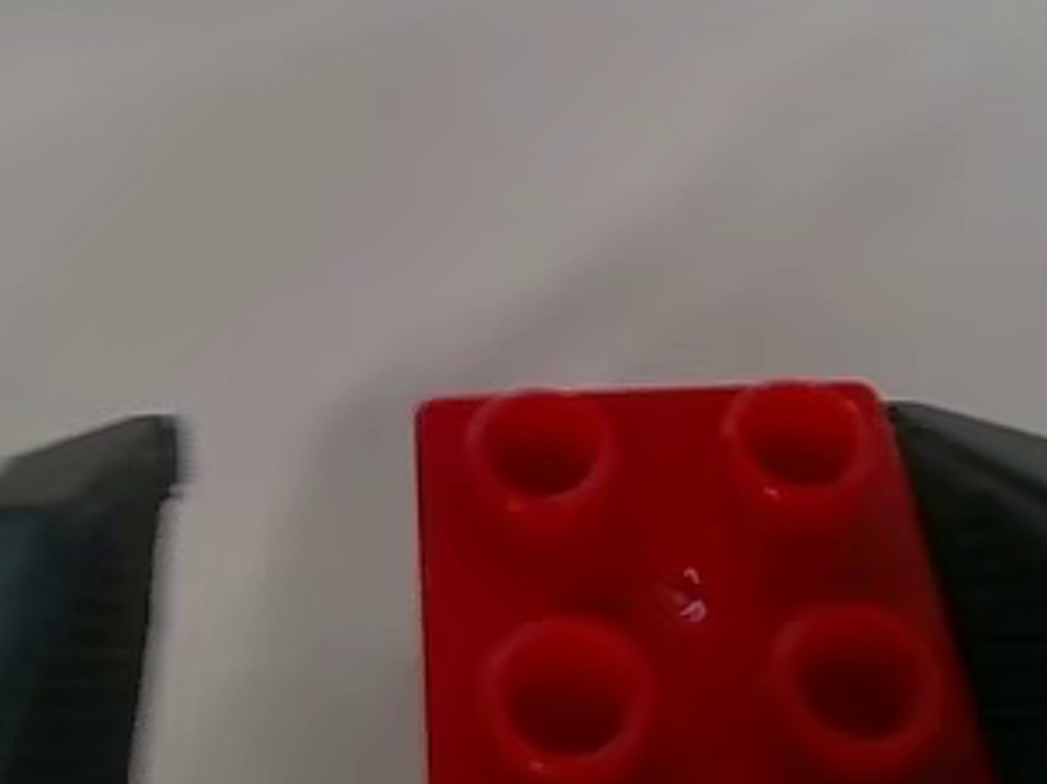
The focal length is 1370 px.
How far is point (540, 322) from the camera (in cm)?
14.5
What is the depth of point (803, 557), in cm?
9.1
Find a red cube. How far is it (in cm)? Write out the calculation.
Pixel: (706, 761)
Endpoints: (430, 712), (965, 690)
Size in the image = sqrt((965 - 430)**2 + (712 - 690)**2) = 535 px
True size ~ 3.3 cm
Distance from the camera = focal length * true size / size in the image = 1370 * 3.3 / 535 = 8.5 cm
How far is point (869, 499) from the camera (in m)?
0.093
